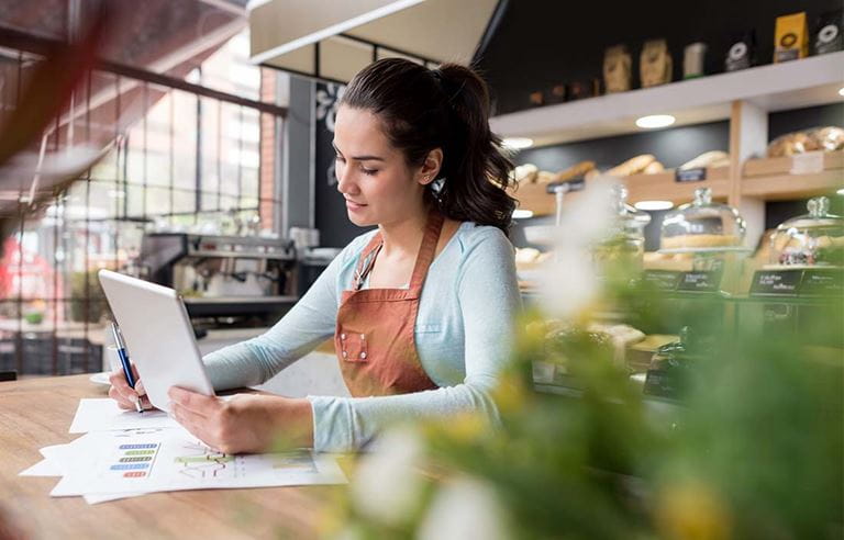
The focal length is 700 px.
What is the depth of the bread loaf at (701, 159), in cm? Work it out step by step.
Edges: (679, 167), (729, 163)
Physical size ≈ 23.5 cm
Apparent size = √((729 − 679)² + (167 − 163)²) = 50 px
Distance from the camera = focal length × physical size ÷ apparent size = 700 × 23.5 ÷ 50 = 329.0 cm
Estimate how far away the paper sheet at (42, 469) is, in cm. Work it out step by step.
Edges: (18, 473), (61, 473)
Physical size ≈ 5.3 cm
Apparent size = 61 − 18 = 43 px
Distance from the camera = focal length × physical size ÷ apparent size = 700 × 5.3 ÷ 43 = 86.3 cm
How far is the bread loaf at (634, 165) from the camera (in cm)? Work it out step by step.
Edges: (607, 174), (655, 158)
Physical size ≈ 25.7 cm
Apparent size = √((655 − 607)² + (174 − 158)²) = 51 px
Distance from the camera = focal length × physical size ÷ apparent size = 700 × 25.7 ÷ 51 = 352.7 cm
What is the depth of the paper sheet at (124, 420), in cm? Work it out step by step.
Edges: (69, 428), (176, 422)
Physical size ≈ 17.7 cm
Apparent size = √((176 − 69)² + (428 − 422)²) = 107 px
Distance from the camera = focal length × physical size ÷ apparent size = 700 × 17.7 ÷ 107 = 115.8 cm
